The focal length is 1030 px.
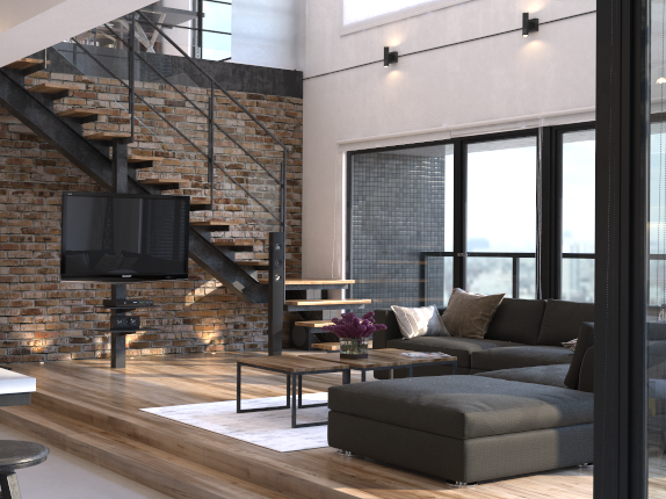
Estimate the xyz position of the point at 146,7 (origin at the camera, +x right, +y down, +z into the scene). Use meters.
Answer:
(-1.83, -2.37, 9.98)

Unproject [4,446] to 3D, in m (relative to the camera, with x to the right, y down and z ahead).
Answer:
(-1.03, 0.62, 3.16)

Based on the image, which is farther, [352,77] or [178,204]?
[352,77]

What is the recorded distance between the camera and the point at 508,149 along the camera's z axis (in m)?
8.80

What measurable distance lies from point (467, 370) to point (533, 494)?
2839mm

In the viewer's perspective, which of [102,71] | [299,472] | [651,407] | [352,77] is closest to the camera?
[651,407]

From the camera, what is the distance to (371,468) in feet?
16.3

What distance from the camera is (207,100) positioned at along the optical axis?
9.18 metres

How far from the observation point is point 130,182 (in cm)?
928

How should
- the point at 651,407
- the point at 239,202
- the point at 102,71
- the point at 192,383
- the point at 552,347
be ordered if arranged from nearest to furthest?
the point at 651,407, the point at 552,347, the point at 192,383, the point at 102,71, the point at 239,202

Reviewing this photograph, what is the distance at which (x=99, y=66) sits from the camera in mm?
8540

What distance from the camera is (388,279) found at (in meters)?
10.00

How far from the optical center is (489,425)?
463cm

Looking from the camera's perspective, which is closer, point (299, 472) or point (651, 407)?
point (651, 407)

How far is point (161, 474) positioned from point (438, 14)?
5.58 meters

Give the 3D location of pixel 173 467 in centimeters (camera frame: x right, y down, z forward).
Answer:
(-84, 114, 537)

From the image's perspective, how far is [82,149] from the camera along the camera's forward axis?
8985 millimetres

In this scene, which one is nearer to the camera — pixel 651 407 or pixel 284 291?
pixel 651 407

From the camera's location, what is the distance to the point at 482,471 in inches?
181

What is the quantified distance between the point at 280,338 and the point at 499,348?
111 inches

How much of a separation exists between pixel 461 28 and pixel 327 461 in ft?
16.8

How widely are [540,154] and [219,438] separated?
13.0ft

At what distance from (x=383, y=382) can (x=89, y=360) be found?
4.88 metres
